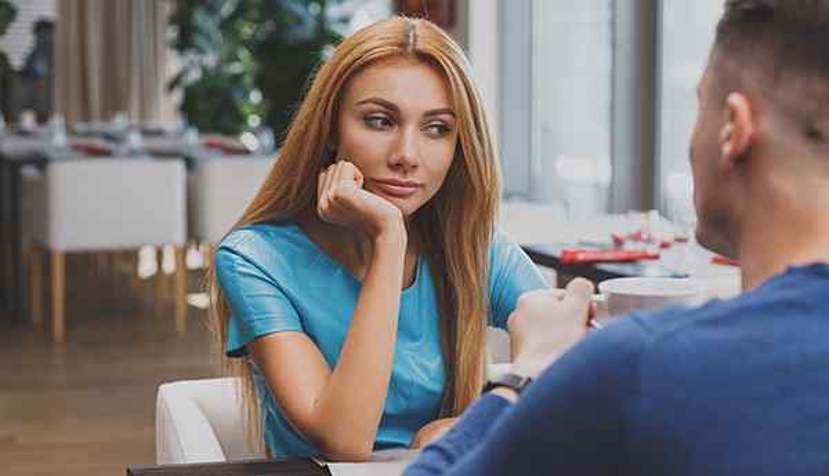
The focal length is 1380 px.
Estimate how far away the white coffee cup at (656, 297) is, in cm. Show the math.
Edges: (603, 302), (698, 285)
Physical size ~ 10.6 cm
Size in pixels = sqrt((698 - 603)**2 + (302 - 285)**2) = 97 px
Depth = focal length * physical size / size in pixels = 1380 * 10.6 / 97 = 150.8 cm
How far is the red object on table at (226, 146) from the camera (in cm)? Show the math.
Edges: (202, 144), (250, 150)
Physical size ~ 29.4 cm
Size in pixels = sqrt((250 - 202)**2 + (150 - 144)**2) = 48 px
Depth = focal length * physical size / size in pixels = 1380 * 29.4 / 48 = 845.2 cm
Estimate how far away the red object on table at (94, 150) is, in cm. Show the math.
Edges: (70, 147), (112, 151)
Physical size ~ 24.5 cm
Size in pixels = sqrt((112 - 70)**2 + (151 - 147)**2) = 42 px
Depth = focal length * physical size / size in pixels = 1380 * 24.5 / 42 = 805.0 cm
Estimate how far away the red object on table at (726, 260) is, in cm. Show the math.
Edges: (711, 261), (737, 264)
Physical size ~ 6.4 cm
Size in pixels = sqrt((737 - 711)**2 + (264 - 261)**2) = 26 px
Depth = focal length * physical size / size in pixels = 1380 * 6.4 / 26 = 339.7 cm
